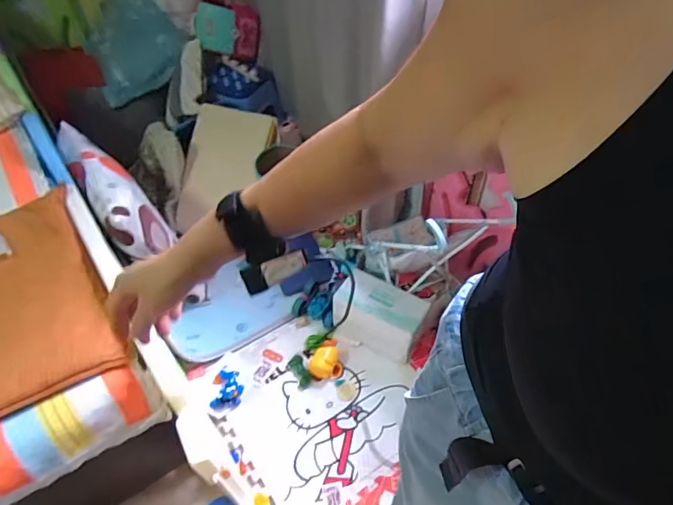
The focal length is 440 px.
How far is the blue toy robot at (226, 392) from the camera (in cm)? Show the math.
Endpoints: (226, 368), (226, 409)
True span ≈ 12.9 cm
Span in the image = 409 − 368 = 41 px
Depth = focal length × true span ÷ span in the image = 440 × 12.9 ÷ 41 = 138.4 cm
